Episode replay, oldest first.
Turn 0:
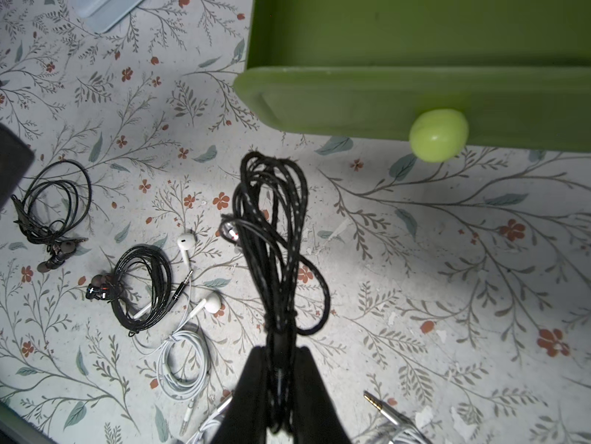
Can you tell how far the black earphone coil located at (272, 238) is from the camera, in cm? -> 8.7 cm
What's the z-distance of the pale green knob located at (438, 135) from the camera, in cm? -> 11.3 cm
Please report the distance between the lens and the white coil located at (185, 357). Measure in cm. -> 23.4 cm
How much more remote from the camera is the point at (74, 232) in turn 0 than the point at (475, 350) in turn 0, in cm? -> 8.0 cm
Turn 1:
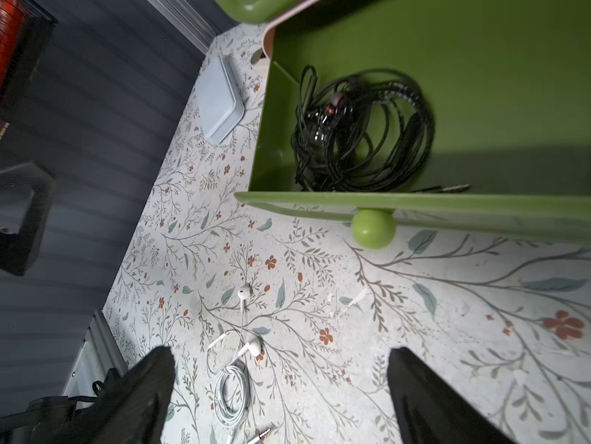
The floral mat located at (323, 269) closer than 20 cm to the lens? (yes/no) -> no
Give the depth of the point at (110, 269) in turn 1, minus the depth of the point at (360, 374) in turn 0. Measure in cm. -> 39.8 cm
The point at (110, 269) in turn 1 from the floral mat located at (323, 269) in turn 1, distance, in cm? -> 60.3 cm
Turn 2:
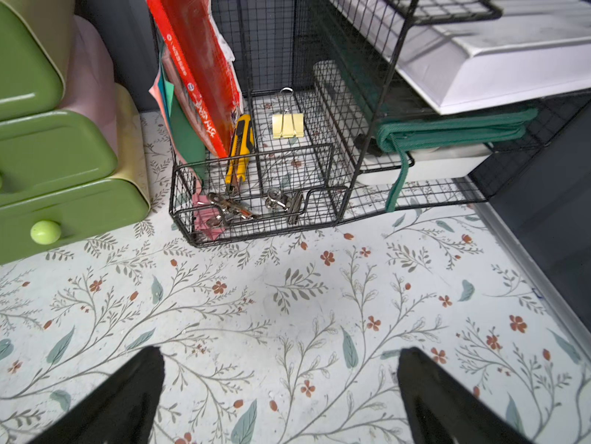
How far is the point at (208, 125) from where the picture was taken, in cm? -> 31.3 cm
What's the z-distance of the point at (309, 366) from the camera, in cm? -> 24.2 cm
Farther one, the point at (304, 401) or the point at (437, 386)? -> the point at (304, 401)
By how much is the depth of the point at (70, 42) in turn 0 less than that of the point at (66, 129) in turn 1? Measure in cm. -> 18.7 cm
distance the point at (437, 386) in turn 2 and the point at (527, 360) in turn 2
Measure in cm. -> 26.4 cm
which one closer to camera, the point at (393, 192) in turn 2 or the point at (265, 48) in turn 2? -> the point at (393, 192) in turn 2
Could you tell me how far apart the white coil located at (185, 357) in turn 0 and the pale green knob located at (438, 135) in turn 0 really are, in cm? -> 26.1 cm
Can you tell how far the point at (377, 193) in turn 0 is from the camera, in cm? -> 22.1 cm
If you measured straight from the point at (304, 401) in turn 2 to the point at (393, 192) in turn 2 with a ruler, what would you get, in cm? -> 20.7 cm
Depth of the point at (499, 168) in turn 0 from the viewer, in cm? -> 20.7 cm
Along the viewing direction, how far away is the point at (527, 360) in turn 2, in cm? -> 25.5 cm
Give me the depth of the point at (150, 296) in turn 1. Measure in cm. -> 46.6 cm
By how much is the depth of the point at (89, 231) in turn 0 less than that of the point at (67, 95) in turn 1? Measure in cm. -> 21.9 cm
